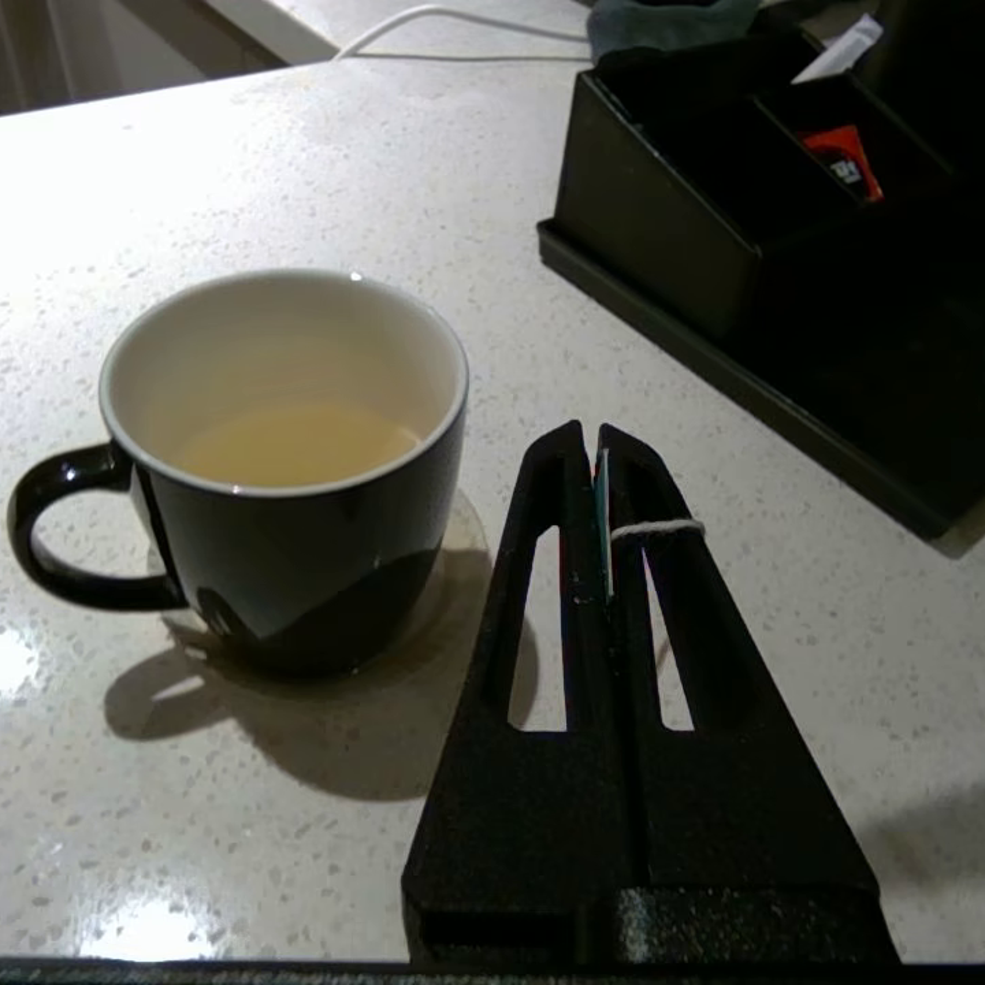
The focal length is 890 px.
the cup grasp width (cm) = 9.1
